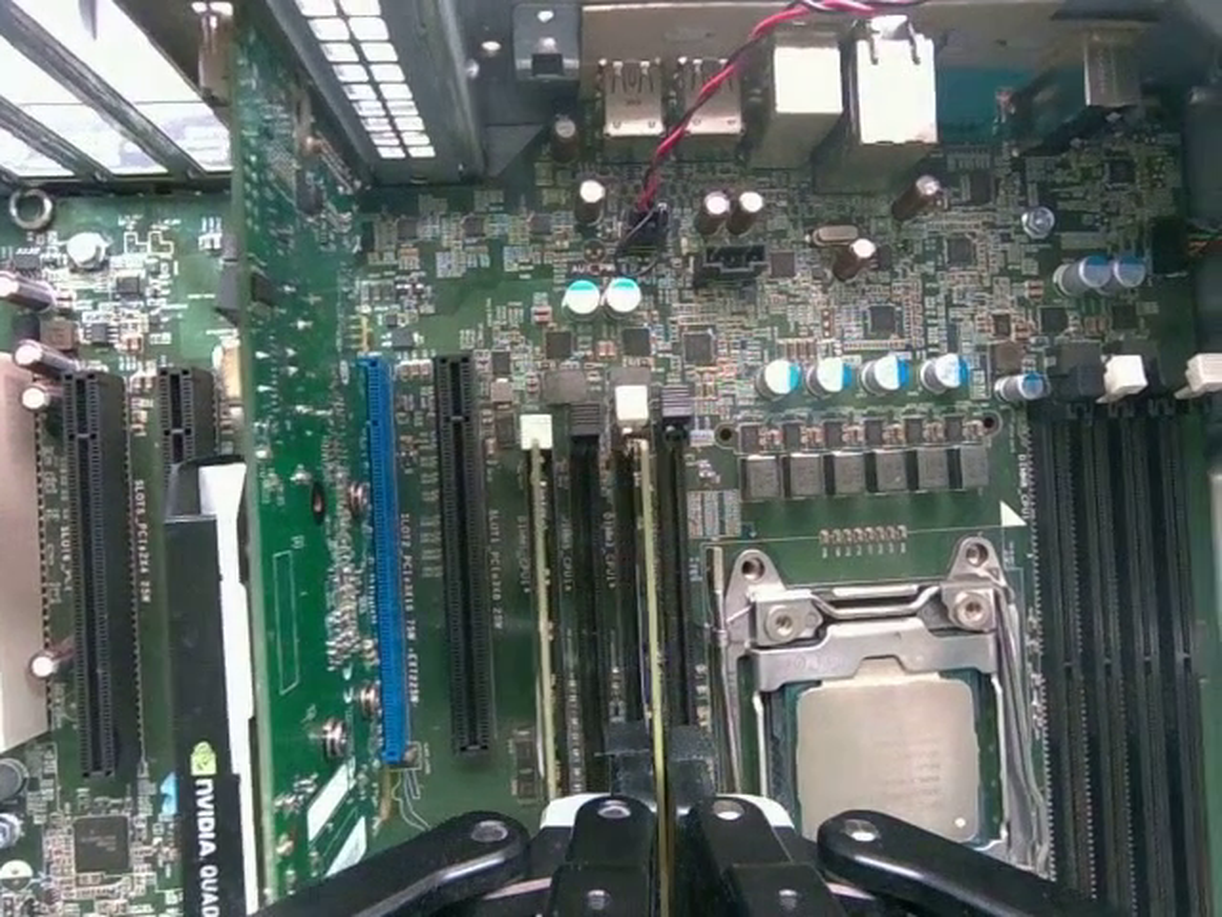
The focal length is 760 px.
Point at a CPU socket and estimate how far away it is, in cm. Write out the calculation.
Position in the image: (890, 746)
Opposite edges: (720, 720), (1029, 701)
Size in pixels = sqrt((1029 - 720)^2 + (720 - 701)^2) = 310 px
Actual size ≈ 7.7 cm
Distance = focal length * actual size / size in pixels = 760 * 7.7 / 310 = 18.9 cm
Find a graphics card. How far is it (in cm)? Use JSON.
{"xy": [201, 629], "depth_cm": 10.8}
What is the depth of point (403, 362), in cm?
17.9
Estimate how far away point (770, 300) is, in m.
0.185
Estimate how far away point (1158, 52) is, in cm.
17.2
